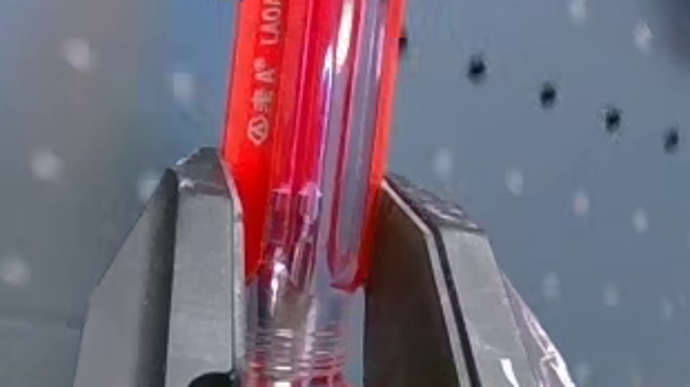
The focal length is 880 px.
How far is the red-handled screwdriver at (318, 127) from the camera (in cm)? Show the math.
Actual span ≈ 3.3 cm
Edge pixels: (227, 117), (389, 135)
Apparent span = √((389 − 227)² + (135 − 117)²) = 163 px
Distance from the camera = focal length × actual span ÷ apparent span = 880 × 3.3 ÷ 163 = 17.8 cm
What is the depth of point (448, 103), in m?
0.216
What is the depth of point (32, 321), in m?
0.191
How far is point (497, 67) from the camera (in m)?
0.219
